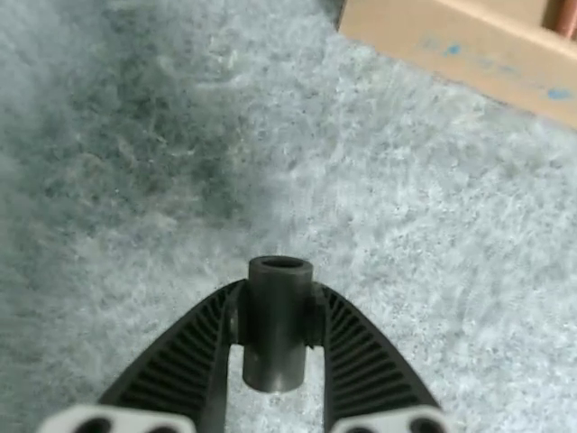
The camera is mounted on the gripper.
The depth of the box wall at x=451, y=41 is 6.2 in.
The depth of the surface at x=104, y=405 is 3.0 in.
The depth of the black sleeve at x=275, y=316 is 4.5 in.
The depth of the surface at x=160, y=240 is 7.1 in.
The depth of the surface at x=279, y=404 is 7.2 in.
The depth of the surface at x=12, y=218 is 7.0 in.
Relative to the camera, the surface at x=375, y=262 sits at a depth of 7.2 in.
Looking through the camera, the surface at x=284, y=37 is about 7.2 in away.
